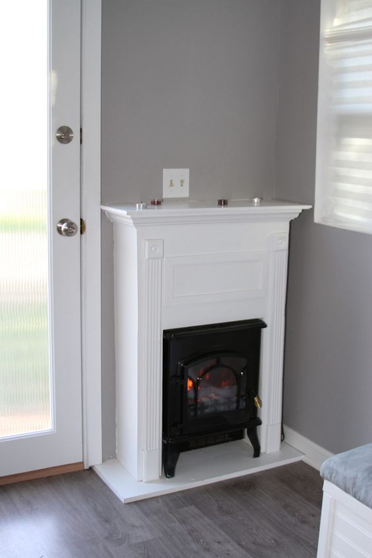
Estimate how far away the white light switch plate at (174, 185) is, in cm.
261.3
